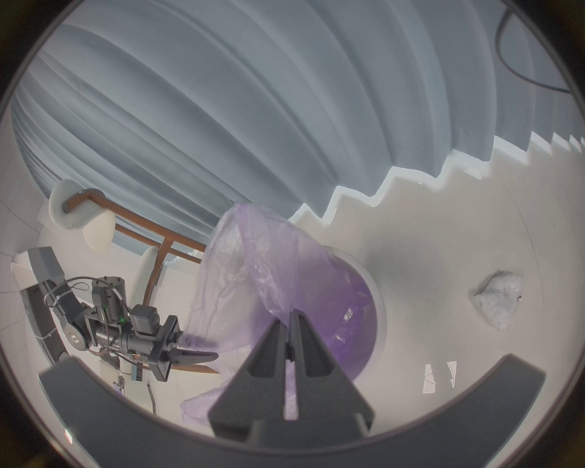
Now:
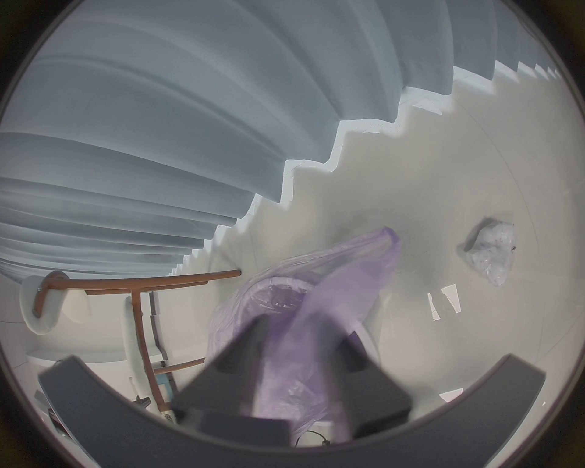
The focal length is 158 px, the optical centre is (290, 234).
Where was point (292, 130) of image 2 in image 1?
[354, 161]
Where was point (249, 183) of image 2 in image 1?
[303, 192]
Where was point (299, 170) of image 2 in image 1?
[345, 197]
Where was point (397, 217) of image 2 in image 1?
[421, 255]
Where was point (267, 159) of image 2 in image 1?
[324, 179]
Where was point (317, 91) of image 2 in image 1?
[380, 136]
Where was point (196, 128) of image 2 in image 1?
[281, 133]
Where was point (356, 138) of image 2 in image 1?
[401, 184]
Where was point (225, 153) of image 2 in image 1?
[295, 161]
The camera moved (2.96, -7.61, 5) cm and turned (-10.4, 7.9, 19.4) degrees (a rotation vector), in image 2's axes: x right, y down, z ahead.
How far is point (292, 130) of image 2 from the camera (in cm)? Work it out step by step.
In image 1: (354, 161)
Lens distortion: too large to triangulate
Depth ~ 29.2 cm
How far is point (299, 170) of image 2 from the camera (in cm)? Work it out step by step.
In image 1: (345, 197)
Lens distortion: small
Without the rotation = (345, 197) rotated by (10.4, -7.9, -19.4) degrees = (304, 154)
Shift in y = 154 - 170 = -16 px
Pixels from centre = 154 - 234 = -80 px
Depth = (focal length * move down - pixels from centre * move ahead) / shift = (158 * (-7.61) - (-80) * 5) / (-16) = (-1202.38 - (-400)) / (-16) = -802.38 / (-16) = 50.1 cm
